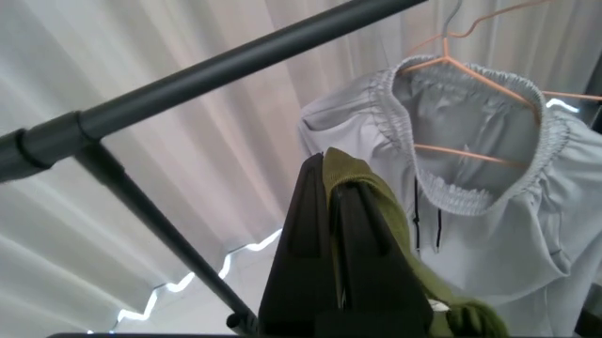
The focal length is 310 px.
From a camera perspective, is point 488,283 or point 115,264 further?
point 115,264

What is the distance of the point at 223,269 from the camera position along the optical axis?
1.44 m

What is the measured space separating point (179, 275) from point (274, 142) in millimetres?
817

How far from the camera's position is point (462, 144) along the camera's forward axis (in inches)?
14.68

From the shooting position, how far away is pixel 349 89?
38.2cm

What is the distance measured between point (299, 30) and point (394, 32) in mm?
916

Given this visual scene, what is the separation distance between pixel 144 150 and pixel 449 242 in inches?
36.44

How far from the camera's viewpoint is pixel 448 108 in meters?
0.36

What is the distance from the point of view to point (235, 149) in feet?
3.71

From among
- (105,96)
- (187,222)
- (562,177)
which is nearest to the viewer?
(562,177)

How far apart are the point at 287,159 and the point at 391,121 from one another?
2.973 ft

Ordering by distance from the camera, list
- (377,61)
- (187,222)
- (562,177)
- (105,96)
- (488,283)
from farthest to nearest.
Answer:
(187,222)
(377,61)
(105,96)
(488,283)
(562,177)

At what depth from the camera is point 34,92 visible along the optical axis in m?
0.79

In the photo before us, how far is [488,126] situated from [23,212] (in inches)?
50.49

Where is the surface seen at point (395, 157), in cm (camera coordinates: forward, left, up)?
(39.2, -12.5, 1.6)

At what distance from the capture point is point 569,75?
1.49 meters

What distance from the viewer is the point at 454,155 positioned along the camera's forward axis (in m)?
0.39

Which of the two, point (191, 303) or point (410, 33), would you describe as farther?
point (191, 303)

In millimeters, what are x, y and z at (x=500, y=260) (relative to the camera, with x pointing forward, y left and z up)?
(438, -293, -130)

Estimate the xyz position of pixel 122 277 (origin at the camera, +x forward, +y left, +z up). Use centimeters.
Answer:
(131.4, 74.7, -46.2)

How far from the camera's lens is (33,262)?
3.540 ft

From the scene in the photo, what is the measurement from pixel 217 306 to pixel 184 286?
228 millimetres

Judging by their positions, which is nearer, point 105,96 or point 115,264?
point 105,96
